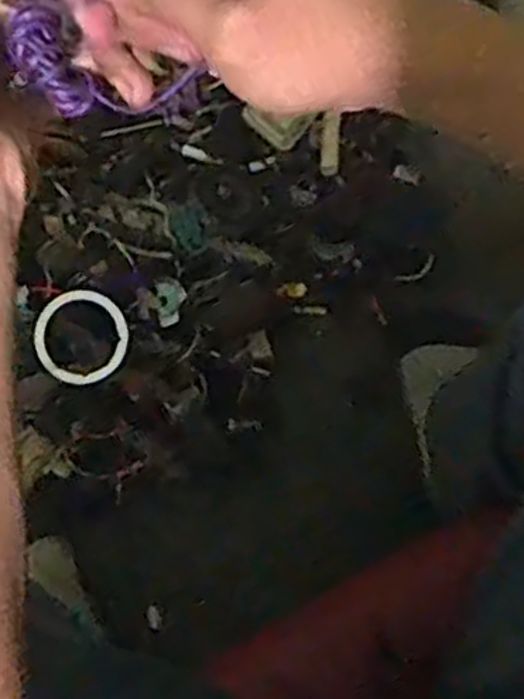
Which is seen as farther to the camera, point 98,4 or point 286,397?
point 286,397

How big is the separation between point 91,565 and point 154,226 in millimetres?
306

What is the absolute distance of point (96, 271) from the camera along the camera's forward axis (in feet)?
2.66

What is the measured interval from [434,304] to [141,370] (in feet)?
0.93

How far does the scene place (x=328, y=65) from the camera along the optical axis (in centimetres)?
30.4

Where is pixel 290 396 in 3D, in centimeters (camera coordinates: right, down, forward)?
(2.6, 4.3, 84.3)

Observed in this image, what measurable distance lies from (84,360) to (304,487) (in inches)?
9.24

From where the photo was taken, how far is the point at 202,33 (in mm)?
297

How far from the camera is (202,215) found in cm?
81.2

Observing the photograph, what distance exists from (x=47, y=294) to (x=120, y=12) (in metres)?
0.52

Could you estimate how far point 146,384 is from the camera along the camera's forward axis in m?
0.81

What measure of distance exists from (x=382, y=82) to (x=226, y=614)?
602 mm

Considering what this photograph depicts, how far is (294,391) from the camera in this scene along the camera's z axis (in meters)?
0.84

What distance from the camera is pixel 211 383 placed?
81.9 cm

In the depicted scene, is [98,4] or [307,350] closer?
[98,4]

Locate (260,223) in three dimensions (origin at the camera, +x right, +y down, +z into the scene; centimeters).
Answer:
(-0.2, -11.8, 84.8)

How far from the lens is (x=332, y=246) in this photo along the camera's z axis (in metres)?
0.86

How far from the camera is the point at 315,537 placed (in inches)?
32.72

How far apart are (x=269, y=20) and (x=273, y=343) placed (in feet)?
1.84

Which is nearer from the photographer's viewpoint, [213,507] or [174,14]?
[174,14]

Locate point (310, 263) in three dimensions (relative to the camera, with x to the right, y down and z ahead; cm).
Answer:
(4.5, -8.2, 85.9)
